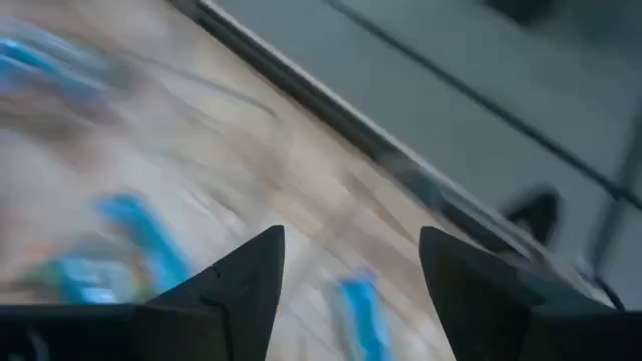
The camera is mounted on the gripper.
Input: What's the distance to the spot at x=567, y=118 from the camera position (millimeters)? A rough figure will do. Just the number.
Output: 1783
Input: How far is the spot at x=377, y=318 from the spot at x=294, y=151 (millimeters)? A rough figure will do. Just the number.
Output: 184
Input: Going by depth from the camera, is the spot at x=115, y=279 the nearer one relative to the spot at x=377, y=318?
Output: yep
Input: Depth estimate for the spot at x=294, y=151, please. In millimeters, please. A rough figure will do. Just the number.
Output: 351
Input: Which has the larger distance to the camera, the spot at x=366, y=151 or the spot at x=139, y=232?
Output: spot at x=366, y=151
Input: From where this photo was taken, how far away is the spot at x=175, y=238 (millimeters)? A rough figure will do. Just the number.
Output: 284
